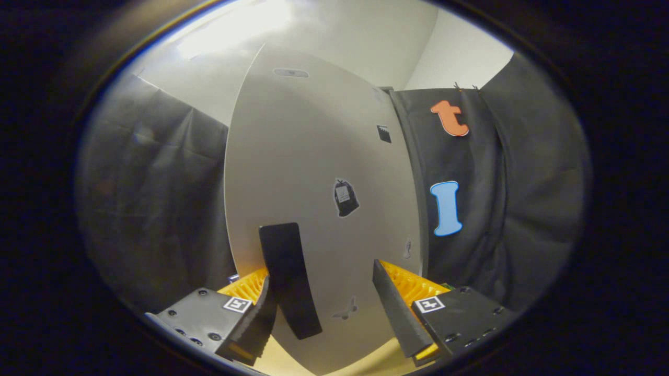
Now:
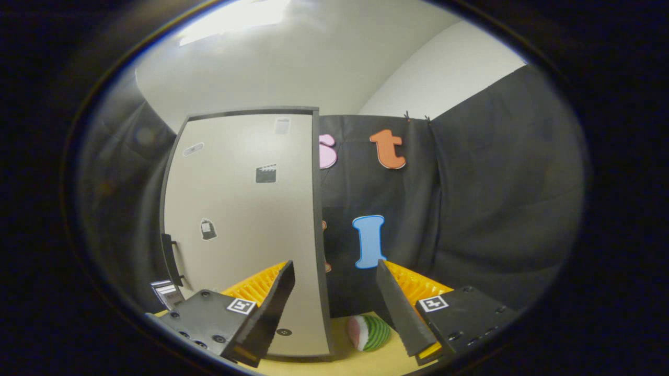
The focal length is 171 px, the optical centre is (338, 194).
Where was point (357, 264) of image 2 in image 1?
[436, 231]
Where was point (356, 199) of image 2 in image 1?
[430, 167]
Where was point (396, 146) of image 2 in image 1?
[456, 115]
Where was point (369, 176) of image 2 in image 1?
[438, 145]
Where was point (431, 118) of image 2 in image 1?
[479, 87]
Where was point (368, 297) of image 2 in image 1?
[446, 266]
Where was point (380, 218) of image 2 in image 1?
[455, 184]
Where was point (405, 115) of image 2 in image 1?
[455, 86]
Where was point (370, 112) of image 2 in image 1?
[419, 85]
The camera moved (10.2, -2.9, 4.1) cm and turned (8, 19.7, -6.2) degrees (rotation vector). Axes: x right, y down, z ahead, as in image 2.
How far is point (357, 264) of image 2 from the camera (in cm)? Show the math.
Match in image 1: (436, 231)
Lens distortion: too large to triangulate
Depth by eye ≈ 78.1 cm
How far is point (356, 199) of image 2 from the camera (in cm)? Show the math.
Match in image 1: (430, 167)
Lens distortion: too large to triangulate
Depth by eye ≈ 83.7 cm
